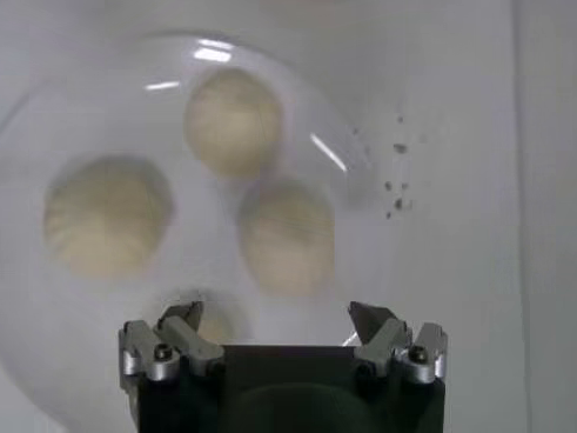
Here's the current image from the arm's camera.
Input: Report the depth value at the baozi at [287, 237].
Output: The camera is 32.6 cm from the baozi at [287, 237].
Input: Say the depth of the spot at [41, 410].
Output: It's 25.9 cm away.
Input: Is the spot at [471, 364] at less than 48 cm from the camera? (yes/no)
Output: Yes
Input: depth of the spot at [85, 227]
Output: Approximately 27.8 cm.
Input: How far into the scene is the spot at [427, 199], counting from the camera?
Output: Maybe 37.8 cm.
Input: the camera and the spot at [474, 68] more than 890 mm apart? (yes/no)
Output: No
